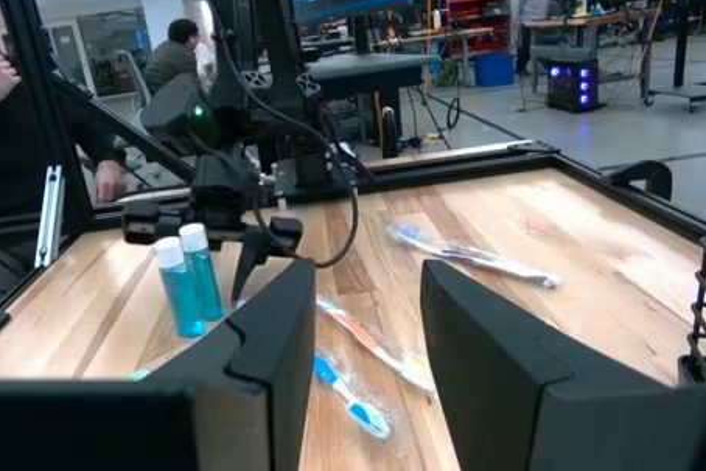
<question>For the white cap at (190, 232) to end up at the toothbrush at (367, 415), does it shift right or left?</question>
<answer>right</answer>
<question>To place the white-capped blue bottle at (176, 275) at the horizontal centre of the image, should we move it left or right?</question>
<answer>right</answer>
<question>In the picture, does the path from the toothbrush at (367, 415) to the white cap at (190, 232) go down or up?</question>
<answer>up</answer>
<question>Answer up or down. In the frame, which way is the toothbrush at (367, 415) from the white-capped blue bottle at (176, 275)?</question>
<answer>down</answer>
